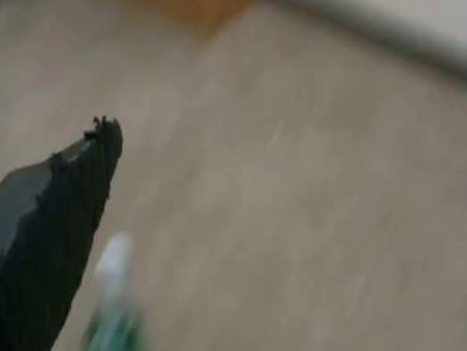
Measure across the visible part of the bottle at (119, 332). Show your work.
Actual span ≈ 5.2 cm
Edges: (86, 332), (141, 332)
Span in pixels = 141 - 86 = 55 px
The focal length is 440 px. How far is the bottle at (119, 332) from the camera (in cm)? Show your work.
Distance from the camera = focal length · actual span / span in pixels = 440 · 5.2 / 55 = 41.6 cm
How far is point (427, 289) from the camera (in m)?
0.606
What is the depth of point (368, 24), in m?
1.152
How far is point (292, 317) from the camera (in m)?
0.537
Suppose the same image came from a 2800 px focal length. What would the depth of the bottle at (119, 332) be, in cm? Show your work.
Distance from the camera = focal length · actual span / span in pixels = 2800 · 5.2 / 55 = 264.7 cm
